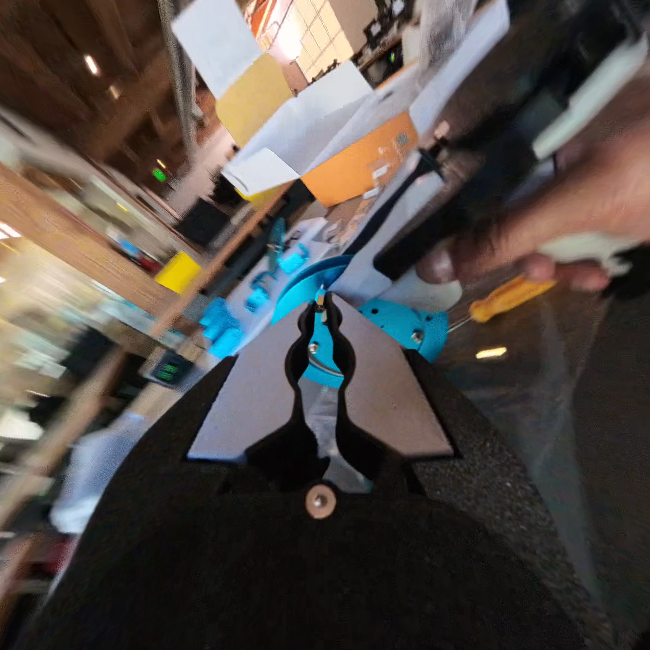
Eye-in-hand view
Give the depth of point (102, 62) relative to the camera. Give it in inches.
approximately 182 inches

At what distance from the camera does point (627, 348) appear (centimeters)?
approximately 14 centimeters

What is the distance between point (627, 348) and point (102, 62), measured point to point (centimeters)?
approximately 747 centimeters

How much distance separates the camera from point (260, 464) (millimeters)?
approximately 65 millimeters

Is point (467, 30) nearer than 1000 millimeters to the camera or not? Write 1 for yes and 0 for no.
1

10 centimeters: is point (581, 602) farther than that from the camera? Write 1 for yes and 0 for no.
0

